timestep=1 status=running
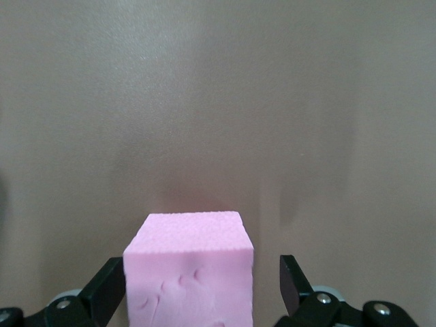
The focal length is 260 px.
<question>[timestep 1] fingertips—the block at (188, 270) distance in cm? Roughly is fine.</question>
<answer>5 cm</answer>
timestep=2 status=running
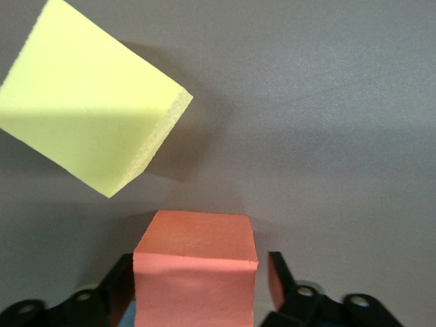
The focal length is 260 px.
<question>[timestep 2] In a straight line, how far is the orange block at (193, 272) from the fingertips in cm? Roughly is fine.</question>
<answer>4 cm</answer>
